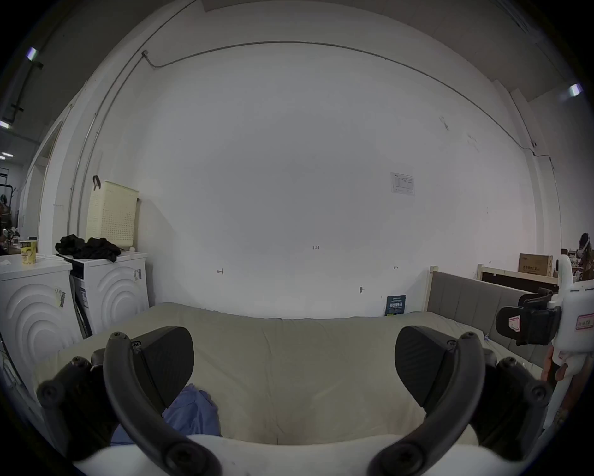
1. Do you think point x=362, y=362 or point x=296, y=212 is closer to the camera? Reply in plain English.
Point x=362, y=362.
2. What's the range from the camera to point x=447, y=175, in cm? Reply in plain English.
It's 119.4 cm away.
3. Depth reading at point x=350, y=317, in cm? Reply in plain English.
The camera is 114.4 cm from point x=350, y=317.
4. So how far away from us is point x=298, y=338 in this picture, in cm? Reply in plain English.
The camera is 82.6 cm from point x=298, y=338.
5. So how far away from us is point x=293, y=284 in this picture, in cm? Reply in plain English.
Approximately 115.3 cm.
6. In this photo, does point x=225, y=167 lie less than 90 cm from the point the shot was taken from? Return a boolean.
false
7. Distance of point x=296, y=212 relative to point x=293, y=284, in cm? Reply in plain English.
Somewhere around 47.5 cm.
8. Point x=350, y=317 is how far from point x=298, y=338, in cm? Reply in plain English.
Looks like 48.8 cm.
